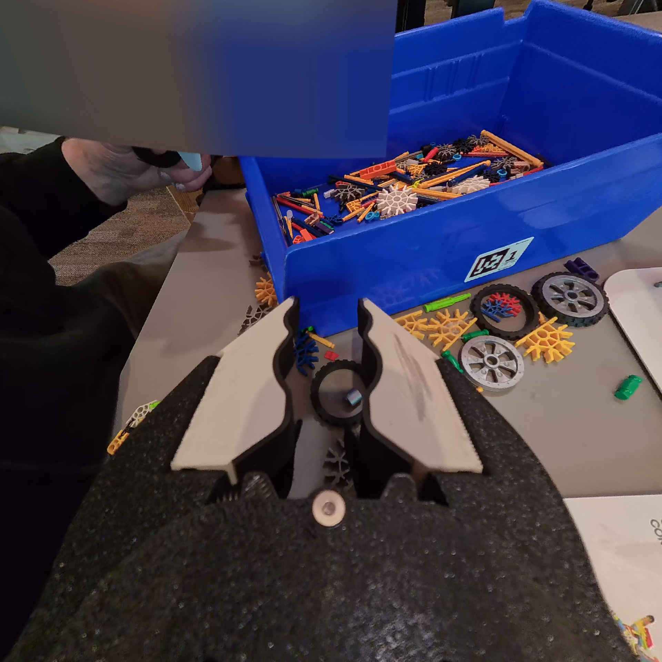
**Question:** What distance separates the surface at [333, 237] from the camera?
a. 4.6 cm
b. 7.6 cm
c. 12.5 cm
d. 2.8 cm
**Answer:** c

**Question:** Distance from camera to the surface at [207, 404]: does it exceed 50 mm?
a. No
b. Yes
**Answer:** b

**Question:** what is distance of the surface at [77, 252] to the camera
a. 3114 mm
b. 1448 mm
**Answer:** b

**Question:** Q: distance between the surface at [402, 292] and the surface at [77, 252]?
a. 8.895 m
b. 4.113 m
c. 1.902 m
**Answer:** c

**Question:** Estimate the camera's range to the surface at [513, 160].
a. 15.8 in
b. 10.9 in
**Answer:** b

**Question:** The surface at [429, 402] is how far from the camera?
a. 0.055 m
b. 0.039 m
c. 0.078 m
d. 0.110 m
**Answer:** c

